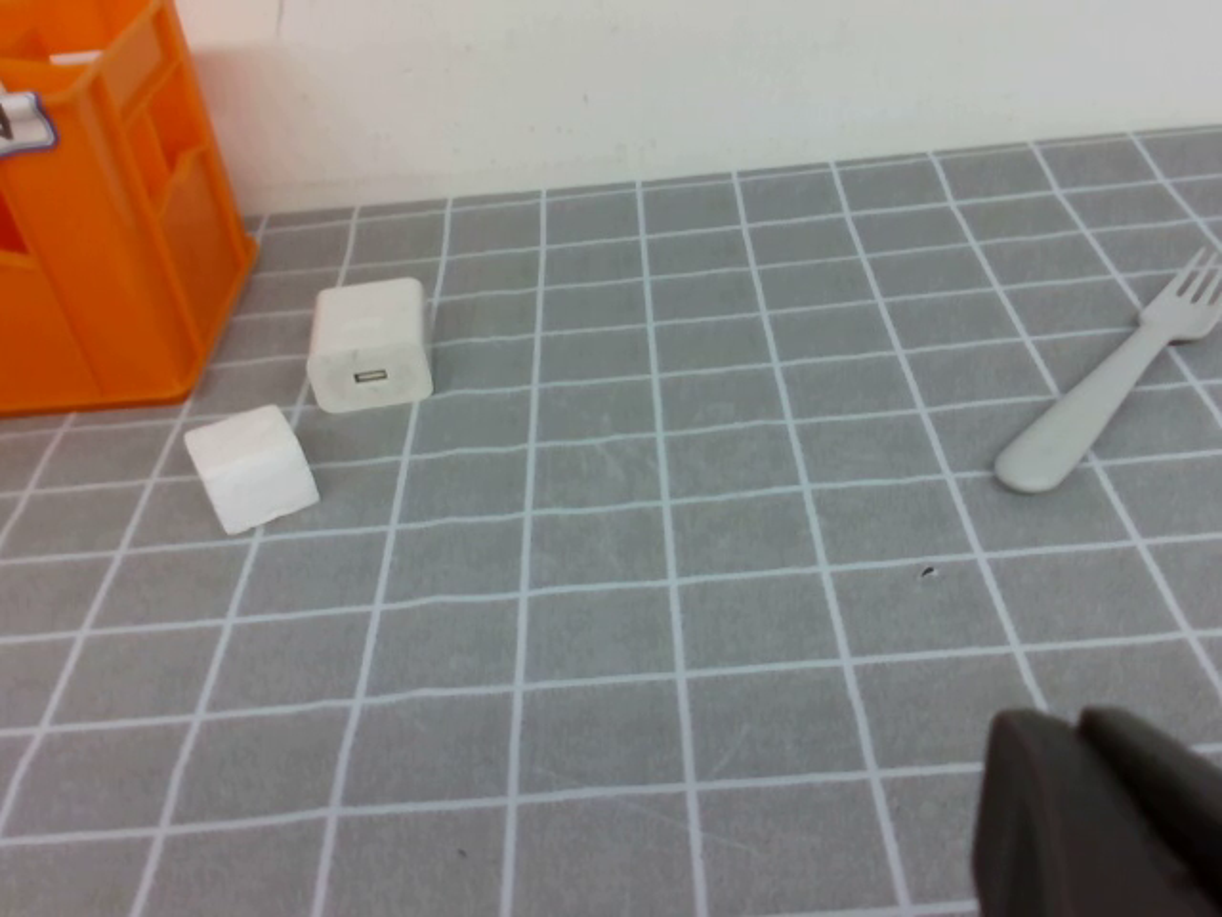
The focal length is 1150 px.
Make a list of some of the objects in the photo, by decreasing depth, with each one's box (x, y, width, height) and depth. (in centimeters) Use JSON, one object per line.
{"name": "white cube", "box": [307, 279, 126, 134], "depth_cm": 47.3}
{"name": "orange plastic crate", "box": [0, 0, 256, 415], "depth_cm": 45.5}
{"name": "white cube", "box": [185, 405, 134, 130], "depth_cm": 42.1}
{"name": "gray fork", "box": [995, 248, 227, 245], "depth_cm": 41.4}

